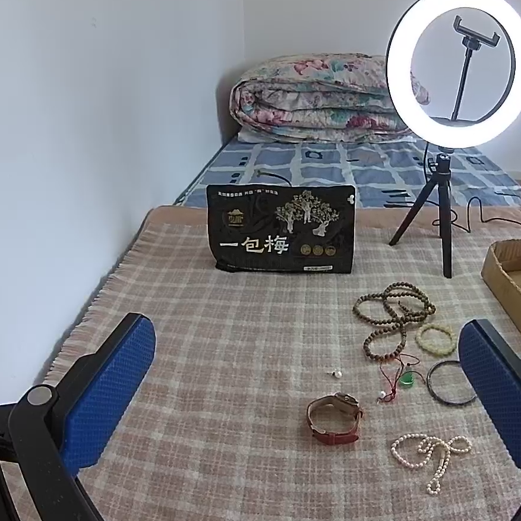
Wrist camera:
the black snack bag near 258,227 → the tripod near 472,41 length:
44 centimeters
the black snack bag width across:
14 centimeters
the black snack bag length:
23 centimeters
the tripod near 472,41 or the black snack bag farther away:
the black snack bag
